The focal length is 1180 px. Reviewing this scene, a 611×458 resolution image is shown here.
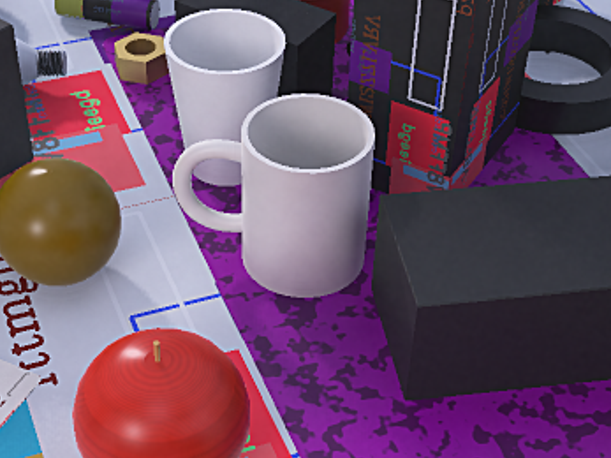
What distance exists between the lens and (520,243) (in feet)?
1.841

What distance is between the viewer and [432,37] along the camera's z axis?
610 mm

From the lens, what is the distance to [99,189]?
59.7 centimetres

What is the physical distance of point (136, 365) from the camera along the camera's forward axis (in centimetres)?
48.8

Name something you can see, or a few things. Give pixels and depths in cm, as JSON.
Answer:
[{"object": "box", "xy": [448, 11], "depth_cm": 59.6}, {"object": "battery", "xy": [106, 7], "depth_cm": 80.8}, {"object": "mug", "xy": [291, 205], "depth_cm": 58.2}]

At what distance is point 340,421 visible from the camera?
55.9 centimetres

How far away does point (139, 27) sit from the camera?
2.664 ft
